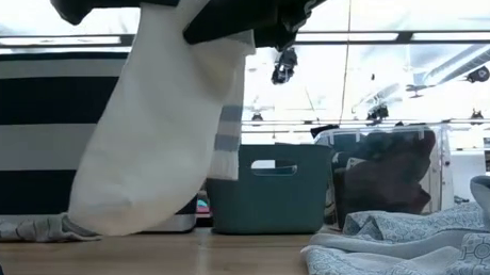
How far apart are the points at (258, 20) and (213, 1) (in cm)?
4.0
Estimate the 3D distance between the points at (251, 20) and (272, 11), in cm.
1.9
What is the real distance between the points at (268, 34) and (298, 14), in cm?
3.1
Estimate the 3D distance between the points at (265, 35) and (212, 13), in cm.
7.0
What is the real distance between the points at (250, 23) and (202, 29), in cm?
4.0
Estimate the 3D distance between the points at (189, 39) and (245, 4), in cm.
5.3
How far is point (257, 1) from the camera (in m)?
0.264
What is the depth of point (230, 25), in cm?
27.2
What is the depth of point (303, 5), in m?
0.281
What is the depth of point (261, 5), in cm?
25.9
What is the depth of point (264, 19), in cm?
26.2
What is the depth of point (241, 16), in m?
0.267
